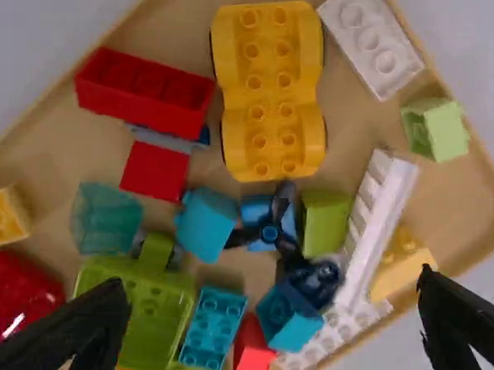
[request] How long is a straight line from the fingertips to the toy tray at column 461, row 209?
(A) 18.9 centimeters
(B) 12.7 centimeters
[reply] A
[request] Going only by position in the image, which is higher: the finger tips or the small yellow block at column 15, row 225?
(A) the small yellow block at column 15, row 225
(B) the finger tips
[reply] A
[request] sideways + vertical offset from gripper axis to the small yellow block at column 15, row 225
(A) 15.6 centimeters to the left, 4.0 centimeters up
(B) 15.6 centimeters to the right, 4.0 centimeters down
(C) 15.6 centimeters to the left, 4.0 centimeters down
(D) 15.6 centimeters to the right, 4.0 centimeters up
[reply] C
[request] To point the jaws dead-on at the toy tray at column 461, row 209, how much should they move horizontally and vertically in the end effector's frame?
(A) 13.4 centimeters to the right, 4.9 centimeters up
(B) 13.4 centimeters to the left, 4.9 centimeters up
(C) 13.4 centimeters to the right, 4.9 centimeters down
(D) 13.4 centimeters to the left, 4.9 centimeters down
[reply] C
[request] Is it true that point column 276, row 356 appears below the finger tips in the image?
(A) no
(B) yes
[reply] B
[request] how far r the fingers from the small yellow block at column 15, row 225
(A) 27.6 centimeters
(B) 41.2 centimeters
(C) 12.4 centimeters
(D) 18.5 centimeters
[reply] D
